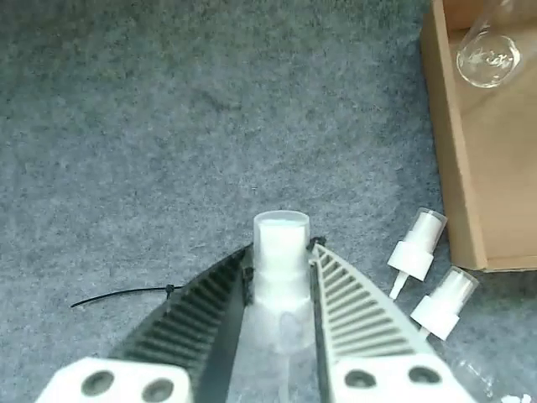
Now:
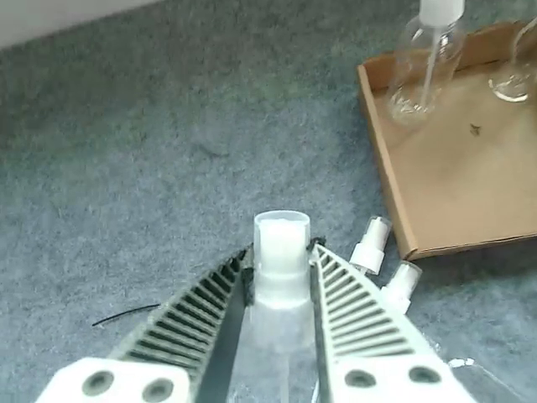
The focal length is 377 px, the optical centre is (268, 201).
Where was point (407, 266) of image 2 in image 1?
[460, 275]
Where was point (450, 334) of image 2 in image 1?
[498, 355]
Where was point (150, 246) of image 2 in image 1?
[140, 218]
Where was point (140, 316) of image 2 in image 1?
[128, 300]
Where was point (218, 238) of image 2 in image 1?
[225, 215]
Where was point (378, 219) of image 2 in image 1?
[430, 213]
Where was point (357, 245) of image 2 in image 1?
[399, 243]
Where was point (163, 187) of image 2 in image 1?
[155, 144]
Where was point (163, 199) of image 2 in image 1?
[155, 159]
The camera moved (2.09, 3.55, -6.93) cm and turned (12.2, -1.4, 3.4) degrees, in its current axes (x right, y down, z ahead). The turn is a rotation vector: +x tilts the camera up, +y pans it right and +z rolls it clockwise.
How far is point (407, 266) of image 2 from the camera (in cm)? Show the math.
Same point in image 1: (460, 275)
Lens distortion: small
With the camera's turn undone = (460, 275) rotated by (-12.2, 1.4, -3.4) degrees = (492, 352)
Disparity in y = 352 - 266 = 86 px
Pixels from centre = 352 - 201 = 151 px
Depth = (focal length · move down - pixels from centre · move ahead) / disparity = (377 · 3.55 - 151 · (-6.93)) / 86 = (1338.35 - (-1046.43)) / 86 = 2384.78 / 86 = 27.7 cm
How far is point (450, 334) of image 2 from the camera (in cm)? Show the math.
Same point in image 1: (498, 355)
Lens distortion: small
With the camera's turn undone = (498, 355) rotated by (-12.2, 1.4, -3.4) degrees = (552, 446)
Disparity in y = 446 - 334 = 112 px
Pixels from centre = 446 - 201 = 245 px
Depth = (focal length · move down - pixels from centre · move ahead) / disparity = (377 · 3.55 - 245 · (-6.93)) / 112 = (1338.35 - (-1697.85)) / 112 = 3036.2 / 112 = 27.1 cm
